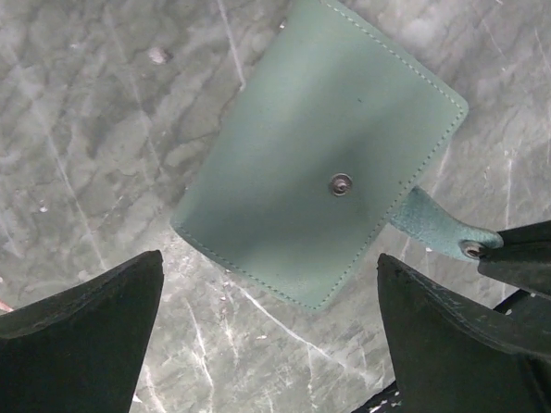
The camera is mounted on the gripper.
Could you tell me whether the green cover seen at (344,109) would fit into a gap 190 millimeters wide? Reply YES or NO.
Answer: YES.
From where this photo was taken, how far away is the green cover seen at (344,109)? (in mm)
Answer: Approximately 148 millimeters.
